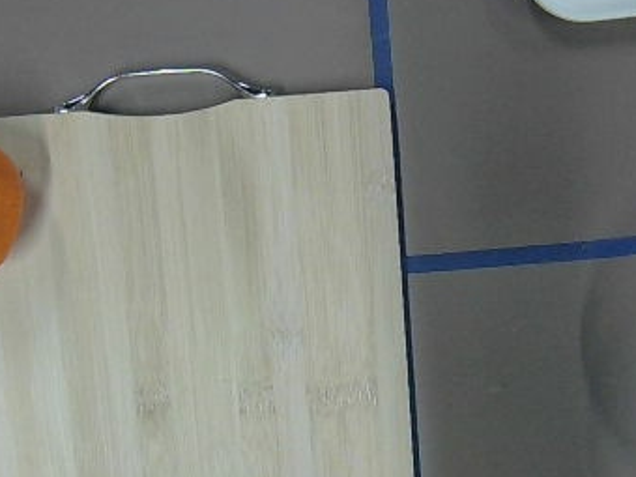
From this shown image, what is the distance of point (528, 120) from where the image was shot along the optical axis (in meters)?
0.467

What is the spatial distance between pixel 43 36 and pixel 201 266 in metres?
0.149

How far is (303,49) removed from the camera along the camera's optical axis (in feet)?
1.546

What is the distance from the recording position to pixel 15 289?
1.567 ft

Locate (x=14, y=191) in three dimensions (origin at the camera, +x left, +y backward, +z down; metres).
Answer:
(0.151, -0.437, -0.023)

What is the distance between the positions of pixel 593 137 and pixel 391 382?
0.560 ft

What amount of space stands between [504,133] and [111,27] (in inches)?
8.57

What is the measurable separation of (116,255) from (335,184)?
12.4 centimetres

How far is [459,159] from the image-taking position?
0.470 metres

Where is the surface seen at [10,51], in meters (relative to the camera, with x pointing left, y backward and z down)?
(0.166, -0.480, -0.100)

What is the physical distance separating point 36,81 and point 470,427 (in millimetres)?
305

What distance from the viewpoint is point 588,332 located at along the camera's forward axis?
1.553 feet

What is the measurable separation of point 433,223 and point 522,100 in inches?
3.17

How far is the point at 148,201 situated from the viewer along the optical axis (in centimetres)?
47.0

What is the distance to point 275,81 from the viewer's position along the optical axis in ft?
1.552

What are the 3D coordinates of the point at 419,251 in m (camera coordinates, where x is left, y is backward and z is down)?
(-0.056, -0.475, 0.007)

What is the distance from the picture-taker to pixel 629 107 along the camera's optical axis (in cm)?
46.4

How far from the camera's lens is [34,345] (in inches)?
18.85
